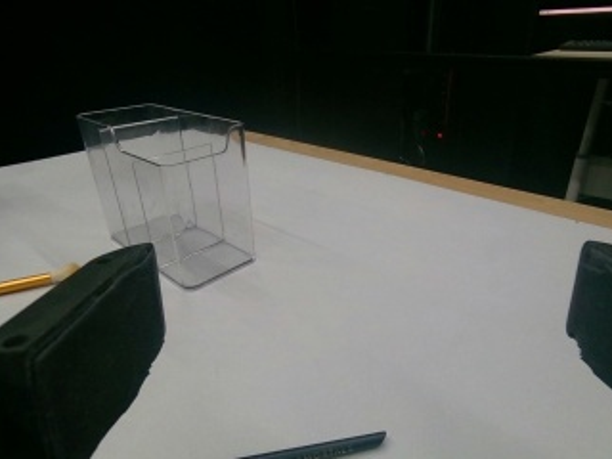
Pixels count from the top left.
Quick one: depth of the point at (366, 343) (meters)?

Depth: 0.230 meters.

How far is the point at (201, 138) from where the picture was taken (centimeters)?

About 30.8 centimeters from the camera.

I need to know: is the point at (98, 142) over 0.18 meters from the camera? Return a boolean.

true

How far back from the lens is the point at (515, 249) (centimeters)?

The depth is 31.7 centimeters.

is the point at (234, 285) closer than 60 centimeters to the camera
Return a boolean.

true

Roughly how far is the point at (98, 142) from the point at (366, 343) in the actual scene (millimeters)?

About 227 millimeters apart.

